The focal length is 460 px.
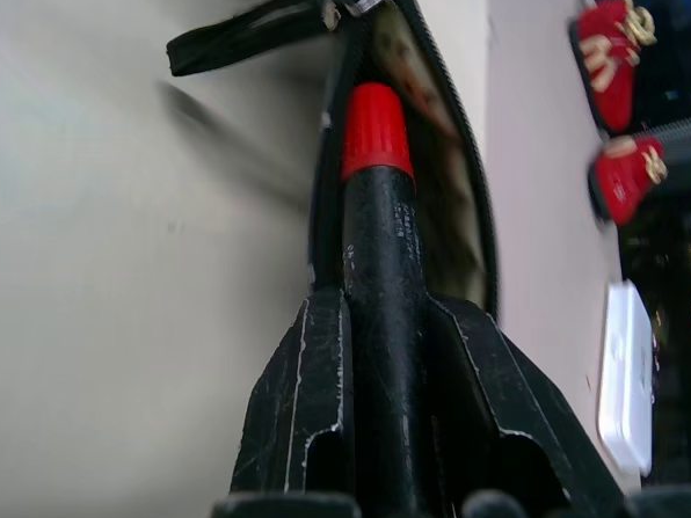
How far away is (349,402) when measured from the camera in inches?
2.41

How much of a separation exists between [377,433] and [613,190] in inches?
23.45

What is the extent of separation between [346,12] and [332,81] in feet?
0.094

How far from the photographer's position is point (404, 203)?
106mm

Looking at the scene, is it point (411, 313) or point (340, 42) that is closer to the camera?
point (411, 313)

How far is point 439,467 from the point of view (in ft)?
0.236

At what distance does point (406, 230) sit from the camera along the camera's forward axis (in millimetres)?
101

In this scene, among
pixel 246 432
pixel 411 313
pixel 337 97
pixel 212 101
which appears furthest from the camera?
pixel 212 101

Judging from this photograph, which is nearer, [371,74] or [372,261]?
[372,261]

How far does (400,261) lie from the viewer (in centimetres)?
9.3

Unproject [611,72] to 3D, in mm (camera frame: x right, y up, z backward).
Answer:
(377, 265, -633)

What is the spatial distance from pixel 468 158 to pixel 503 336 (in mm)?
85

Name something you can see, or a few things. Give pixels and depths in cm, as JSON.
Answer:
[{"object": "red marker", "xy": [377, 225], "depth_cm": 9.9}]

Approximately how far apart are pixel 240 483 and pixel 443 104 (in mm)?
124

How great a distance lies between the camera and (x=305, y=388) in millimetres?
62

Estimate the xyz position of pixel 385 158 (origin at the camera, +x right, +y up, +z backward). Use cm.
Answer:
(1.0, 2.5, -11.2)

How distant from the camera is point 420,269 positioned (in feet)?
0.314

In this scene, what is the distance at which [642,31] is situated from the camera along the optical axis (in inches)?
24.58
